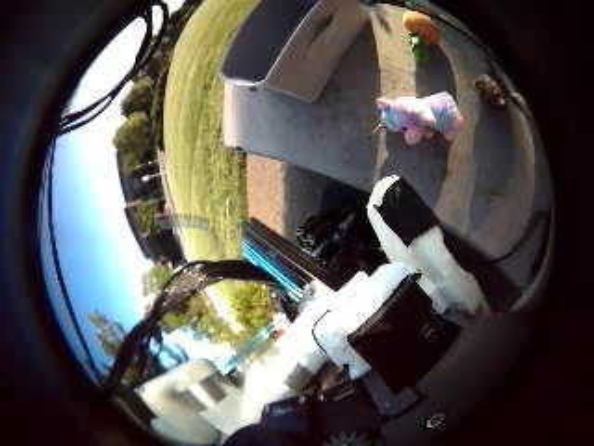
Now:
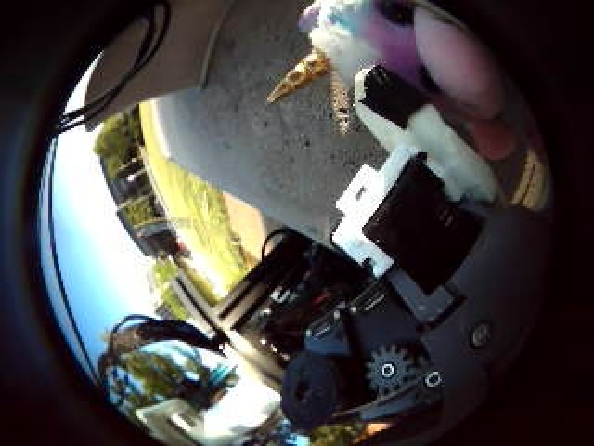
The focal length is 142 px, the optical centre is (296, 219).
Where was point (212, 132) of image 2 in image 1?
[312, 127]
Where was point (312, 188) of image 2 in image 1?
[370, 155]
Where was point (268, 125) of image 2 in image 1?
[353, 128]
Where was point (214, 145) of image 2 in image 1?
[310, 134]
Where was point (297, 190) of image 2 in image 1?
[362, 156]
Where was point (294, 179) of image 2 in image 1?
[361, 151]
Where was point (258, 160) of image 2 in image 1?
[343, 143]
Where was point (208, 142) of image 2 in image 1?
[305, 132]
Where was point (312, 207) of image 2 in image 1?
[368, 164]
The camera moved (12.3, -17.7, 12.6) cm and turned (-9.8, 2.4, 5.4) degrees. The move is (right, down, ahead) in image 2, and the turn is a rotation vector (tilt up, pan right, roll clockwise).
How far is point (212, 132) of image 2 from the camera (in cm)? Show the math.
Same point in image 1: (312, 127)
Lens distortion: too large to triangulate
Estimated depth ≈ 16.5 cm
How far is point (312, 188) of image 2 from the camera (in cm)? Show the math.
Same point in image 1: (370, 155)
Lens distortion: too large to triangulate
Estimated depth ≈ 13.3 cm
